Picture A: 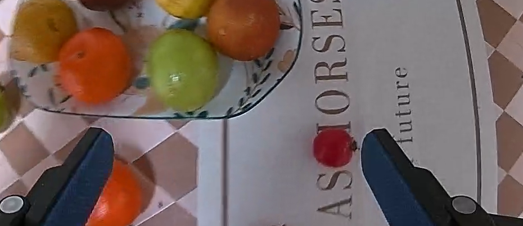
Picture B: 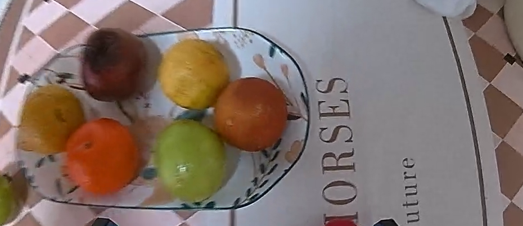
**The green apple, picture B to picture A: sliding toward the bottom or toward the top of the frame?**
toward the top

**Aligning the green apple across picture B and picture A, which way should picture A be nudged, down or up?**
down

